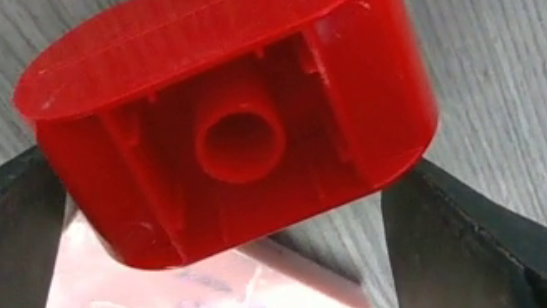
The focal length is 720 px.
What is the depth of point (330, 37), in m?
0.101
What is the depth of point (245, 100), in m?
0.103
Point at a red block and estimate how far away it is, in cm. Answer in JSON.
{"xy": [230, 109], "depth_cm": 10.3}
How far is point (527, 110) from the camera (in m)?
0.156
